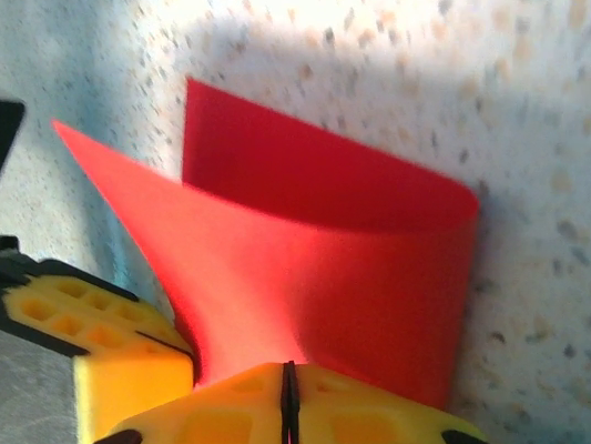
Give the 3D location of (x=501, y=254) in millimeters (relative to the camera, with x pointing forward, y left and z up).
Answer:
(67, -31, -5)

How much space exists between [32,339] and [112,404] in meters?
0.03

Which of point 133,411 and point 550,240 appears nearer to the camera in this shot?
point 550,240

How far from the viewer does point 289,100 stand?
9.3 centimetres

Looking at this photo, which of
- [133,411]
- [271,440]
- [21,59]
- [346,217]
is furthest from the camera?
[21,59]

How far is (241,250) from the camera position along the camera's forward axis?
0.318ft

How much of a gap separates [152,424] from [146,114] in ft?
0.35

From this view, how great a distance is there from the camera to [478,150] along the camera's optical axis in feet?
0.22

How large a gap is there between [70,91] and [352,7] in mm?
160

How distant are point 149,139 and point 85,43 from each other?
0.195ft

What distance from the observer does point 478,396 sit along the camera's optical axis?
2.91 inches

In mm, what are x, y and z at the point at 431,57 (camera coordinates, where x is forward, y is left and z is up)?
(69, -21, 26)

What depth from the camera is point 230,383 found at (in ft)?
0.26

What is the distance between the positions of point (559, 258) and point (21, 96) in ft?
0.96

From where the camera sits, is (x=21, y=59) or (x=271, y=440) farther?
(x=21, y=59)

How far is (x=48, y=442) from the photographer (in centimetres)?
12.2

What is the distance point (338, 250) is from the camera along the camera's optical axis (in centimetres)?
7.6

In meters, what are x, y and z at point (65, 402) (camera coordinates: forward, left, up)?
(0.120, 0.065, -0.051)

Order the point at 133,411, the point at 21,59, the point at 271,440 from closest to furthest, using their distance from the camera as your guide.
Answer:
the point at 271,440 → the point at 133,411 → the point at 21,59

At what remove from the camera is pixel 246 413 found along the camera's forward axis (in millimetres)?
68

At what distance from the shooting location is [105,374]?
0.401ft

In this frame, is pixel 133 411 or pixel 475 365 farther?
pixel 133 411

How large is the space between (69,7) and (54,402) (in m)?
0.15
